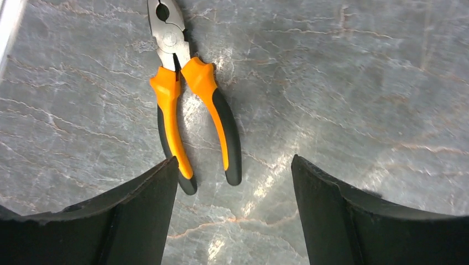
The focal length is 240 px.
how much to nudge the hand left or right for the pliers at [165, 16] left: 4.8 cm
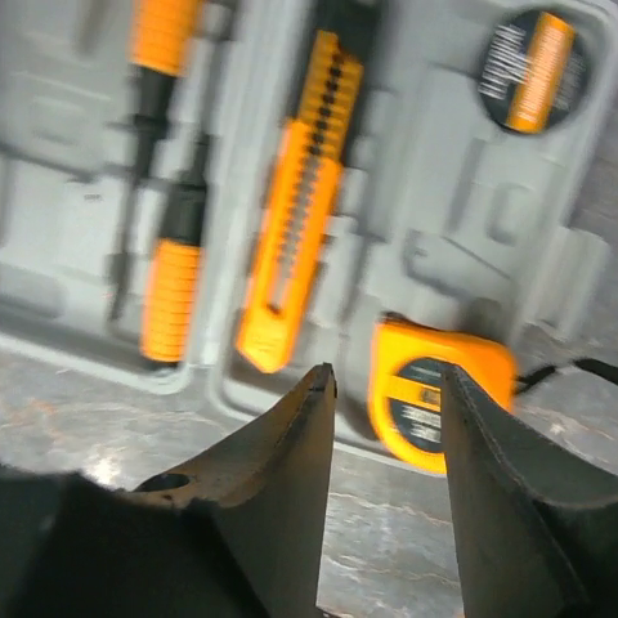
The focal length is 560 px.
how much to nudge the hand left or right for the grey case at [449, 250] right: 2.6 cm
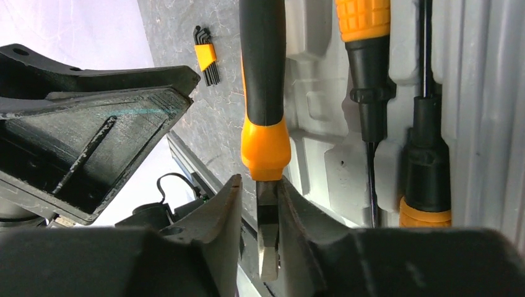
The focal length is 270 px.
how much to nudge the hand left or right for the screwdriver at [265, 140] right: 0.3 cm
